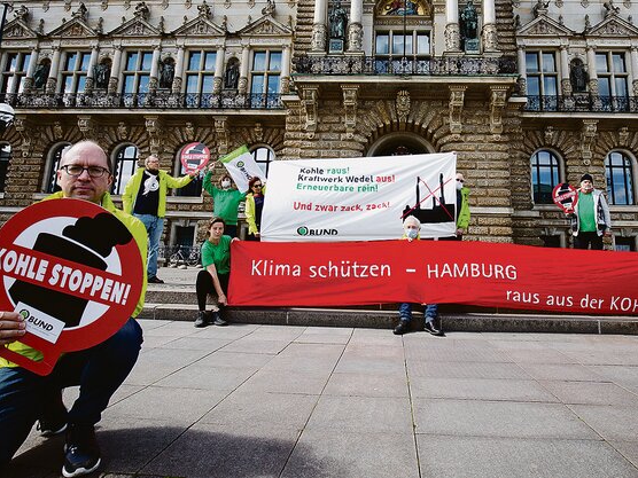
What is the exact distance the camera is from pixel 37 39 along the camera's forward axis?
2112 centimetres

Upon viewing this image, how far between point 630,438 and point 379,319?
3498mm

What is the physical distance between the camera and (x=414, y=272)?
5196 millimetres

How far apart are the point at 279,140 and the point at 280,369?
601 inches

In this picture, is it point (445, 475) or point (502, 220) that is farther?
point (502, 220)

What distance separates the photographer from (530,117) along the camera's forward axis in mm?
14570

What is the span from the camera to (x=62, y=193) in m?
2.09

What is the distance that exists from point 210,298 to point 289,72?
14893mm

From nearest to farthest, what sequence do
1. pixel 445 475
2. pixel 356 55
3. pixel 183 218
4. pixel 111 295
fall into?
pixel 445 475 < pixel 111 295 < pixel 356 55 < pixel 183 218

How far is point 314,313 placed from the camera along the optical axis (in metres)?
5.30

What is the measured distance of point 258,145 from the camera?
1751 centimetres

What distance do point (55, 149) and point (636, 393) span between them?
76.9ft

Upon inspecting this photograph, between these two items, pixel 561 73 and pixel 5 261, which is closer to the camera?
pixel 5 261

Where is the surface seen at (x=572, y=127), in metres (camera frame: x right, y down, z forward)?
(11.18, -4.91, 14.53)

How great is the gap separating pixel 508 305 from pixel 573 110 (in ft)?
47.0

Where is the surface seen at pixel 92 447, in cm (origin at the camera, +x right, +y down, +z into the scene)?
(-96, 90, 172)

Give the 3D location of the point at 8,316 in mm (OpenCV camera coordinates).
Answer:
(-1229, 315, 1651)

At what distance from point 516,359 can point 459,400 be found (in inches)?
58.5

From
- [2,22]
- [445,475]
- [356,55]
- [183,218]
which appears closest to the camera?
[445,475]

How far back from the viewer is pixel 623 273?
15.7 feet

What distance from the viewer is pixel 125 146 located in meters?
19.0

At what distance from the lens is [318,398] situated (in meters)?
2.48
